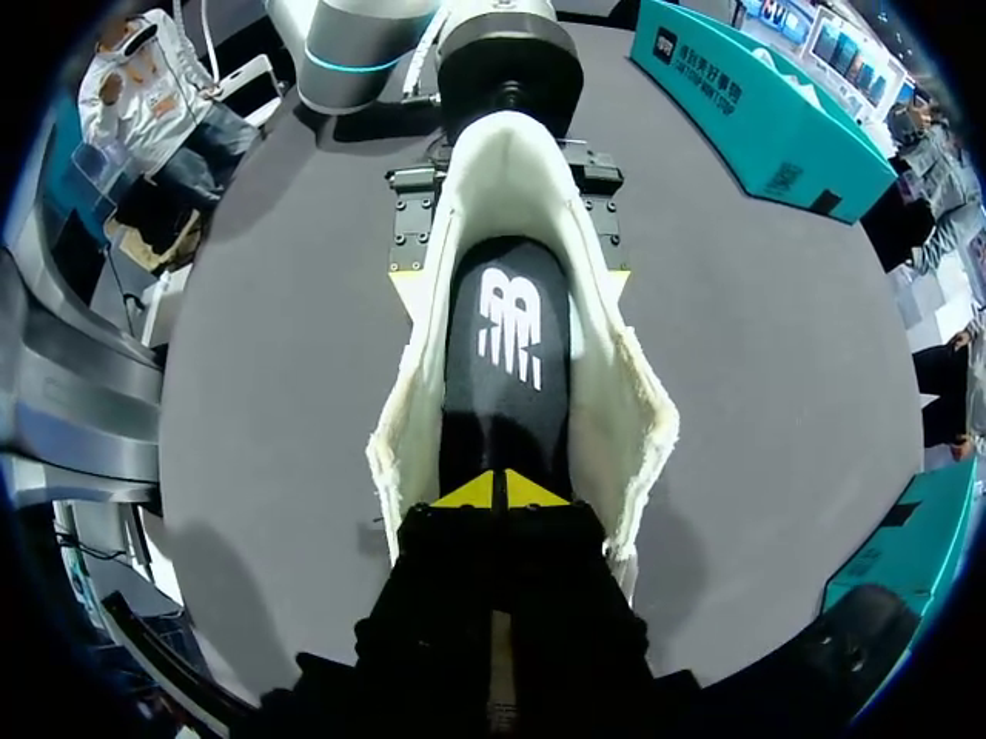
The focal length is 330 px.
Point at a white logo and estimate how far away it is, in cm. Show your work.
Pixel: (509, 300)
Edges: (479, 329), (539, 329)
Size in the image = 539 − 479 = 60 px
Physical size ≈ 2.8 cm
Distance = focal length × physical size / size in the image = 330 × 2.8 / 60 = 15.4 cm
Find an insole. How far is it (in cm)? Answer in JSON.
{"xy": [509, 345], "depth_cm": 15.1}
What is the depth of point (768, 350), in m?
0.189
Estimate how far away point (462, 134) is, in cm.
9.6
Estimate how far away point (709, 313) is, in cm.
20.0
